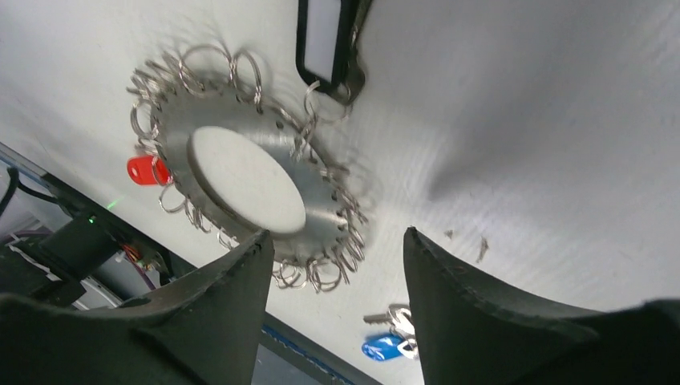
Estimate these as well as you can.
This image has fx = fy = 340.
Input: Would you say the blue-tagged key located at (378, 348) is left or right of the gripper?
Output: Right
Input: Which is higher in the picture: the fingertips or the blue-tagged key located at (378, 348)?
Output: The fingertips
